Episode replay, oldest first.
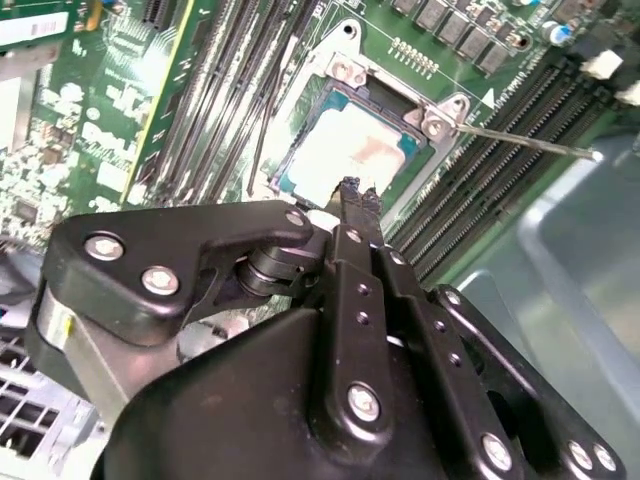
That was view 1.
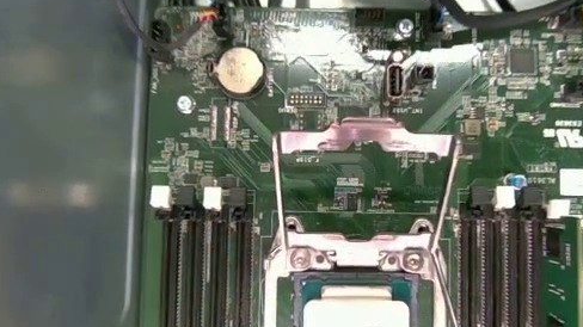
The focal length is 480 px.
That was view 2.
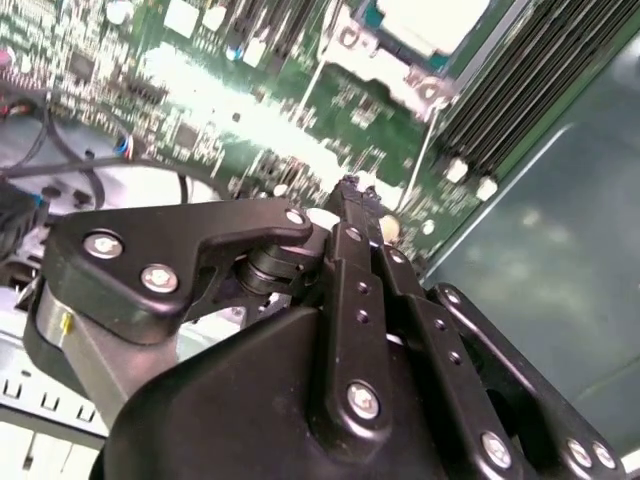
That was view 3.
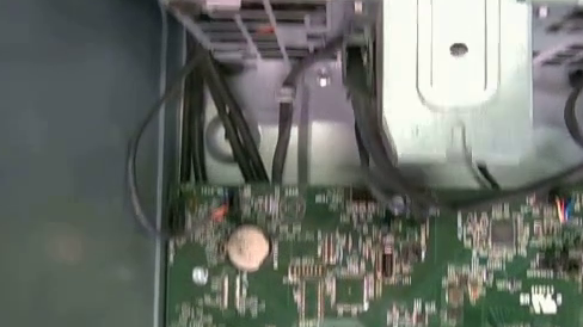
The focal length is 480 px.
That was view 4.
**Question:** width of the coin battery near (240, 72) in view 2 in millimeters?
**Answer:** 21

